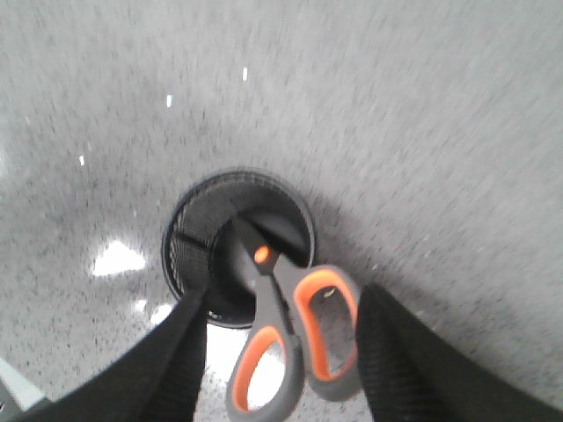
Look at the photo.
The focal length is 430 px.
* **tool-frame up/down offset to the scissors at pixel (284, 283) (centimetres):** down by 5
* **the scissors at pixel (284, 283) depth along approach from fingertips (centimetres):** 10
